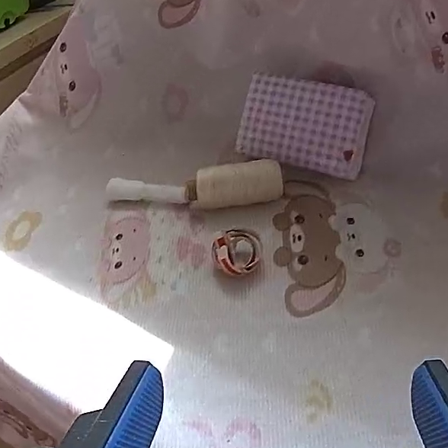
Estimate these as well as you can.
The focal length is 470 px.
Left or right: in which direction does the small checked tissue pack need to move to be horizontally centred, with the camera kept still? -> Left
Based on the photo, is the small checked tissue pack too wide to grip with fingers that open to 3 cm? -> Yes
